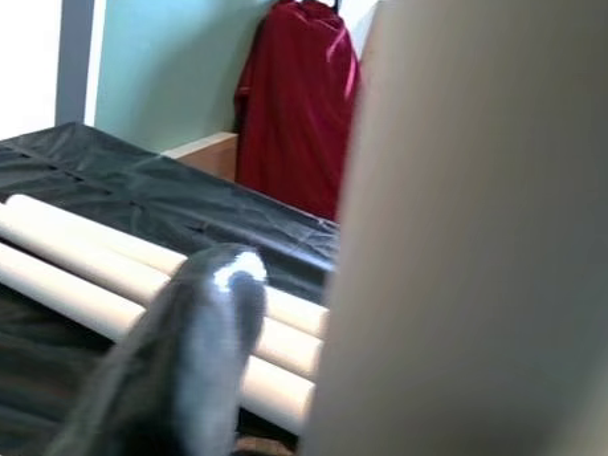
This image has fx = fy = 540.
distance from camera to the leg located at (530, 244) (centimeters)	4.2
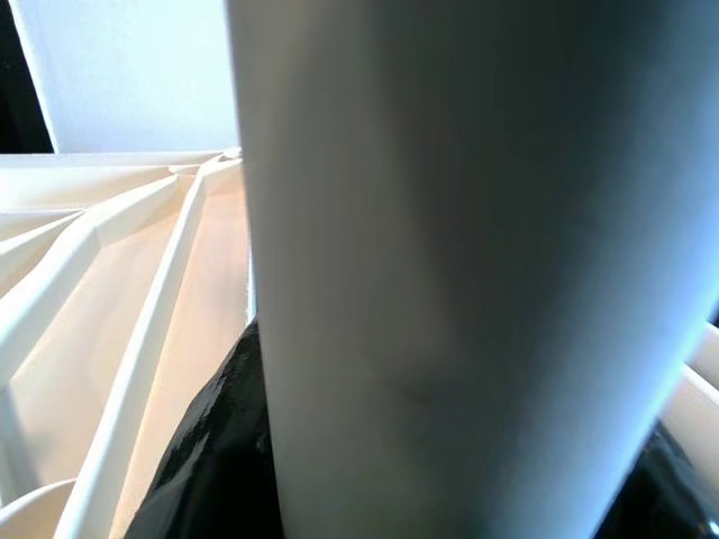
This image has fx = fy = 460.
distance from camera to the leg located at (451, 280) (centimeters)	4.9
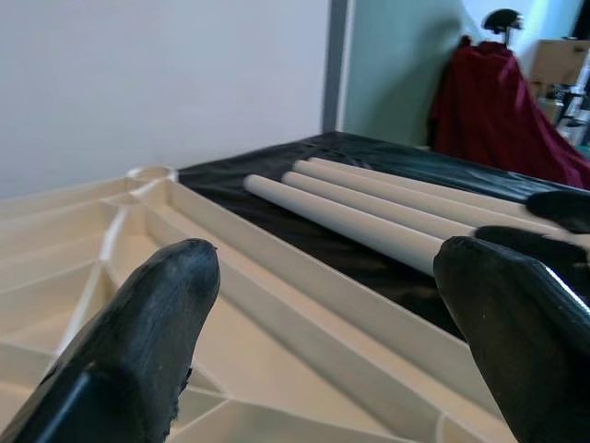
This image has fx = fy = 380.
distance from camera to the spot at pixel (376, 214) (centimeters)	40.8
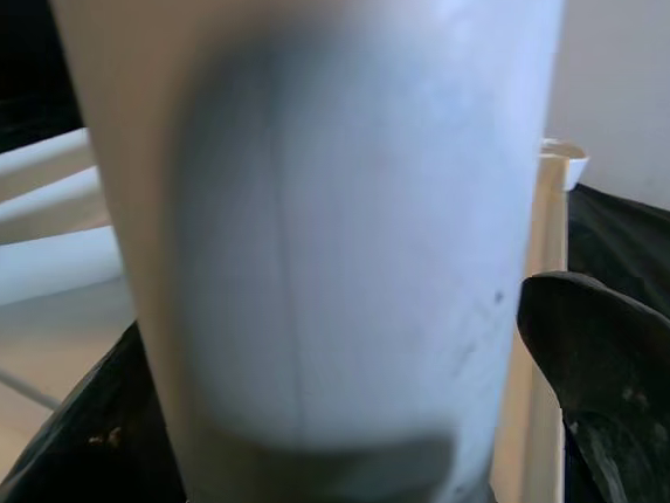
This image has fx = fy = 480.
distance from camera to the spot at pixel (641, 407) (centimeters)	6.2
